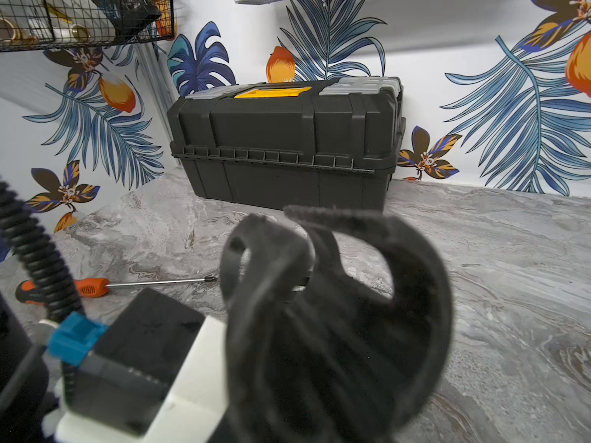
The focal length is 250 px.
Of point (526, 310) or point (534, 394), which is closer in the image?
point (534, 394)

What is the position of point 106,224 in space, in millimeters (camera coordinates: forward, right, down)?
(505, -376, 5)

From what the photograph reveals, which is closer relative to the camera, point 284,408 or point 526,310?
point 284,408

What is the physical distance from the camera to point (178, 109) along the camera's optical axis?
1.482ft

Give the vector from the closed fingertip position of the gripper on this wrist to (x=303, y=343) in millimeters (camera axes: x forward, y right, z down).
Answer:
(-38, -1, -23)

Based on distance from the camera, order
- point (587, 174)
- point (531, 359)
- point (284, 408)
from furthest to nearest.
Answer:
point (587, 174) > point (531, 359) > point (284, 408)

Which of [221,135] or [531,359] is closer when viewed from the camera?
[531,359]

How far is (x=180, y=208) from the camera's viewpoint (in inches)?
20.55

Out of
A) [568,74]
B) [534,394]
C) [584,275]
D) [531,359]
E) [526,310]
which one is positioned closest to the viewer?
[534,394]

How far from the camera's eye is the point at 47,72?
510 mm

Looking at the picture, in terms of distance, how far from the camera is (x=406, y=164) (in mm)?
535

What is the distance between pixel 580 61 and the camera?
0.348 m

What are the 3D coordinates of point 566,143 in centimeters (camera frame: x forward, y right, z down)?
(40.1, 45.4, -12.3)

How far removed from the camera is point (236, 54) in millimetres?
572

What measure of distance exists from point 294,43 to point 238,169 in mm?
277

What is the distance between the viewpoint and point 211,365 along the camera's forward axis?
87 mm

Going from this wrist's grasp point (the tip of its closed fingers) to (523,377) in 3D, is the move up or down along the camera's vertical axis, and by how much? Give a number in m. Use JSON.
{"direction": "down", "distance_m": 0.078}

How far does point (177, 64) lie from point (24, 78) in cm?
30.3

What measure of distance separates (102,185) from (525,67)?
2.933ft

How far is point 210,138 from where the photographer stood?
1.436ft

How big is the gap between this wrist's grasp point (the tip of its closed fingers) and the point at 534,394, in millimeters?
239

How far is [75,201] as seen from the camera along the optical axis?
1.938 feet

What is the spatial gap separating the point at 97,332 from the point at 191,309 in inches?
1.28

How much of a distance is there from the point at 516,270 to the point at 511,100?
0.915ft

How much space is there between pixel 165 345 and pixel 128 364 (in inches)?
0.43

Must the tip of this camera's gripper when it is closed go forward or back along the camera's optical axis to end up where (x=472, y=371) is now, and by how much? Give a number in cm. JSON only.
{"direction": "forward", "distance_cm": 12.6}

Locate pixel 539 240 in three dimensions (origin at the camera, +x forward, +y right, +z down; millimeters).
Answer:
(340, 343, 24)
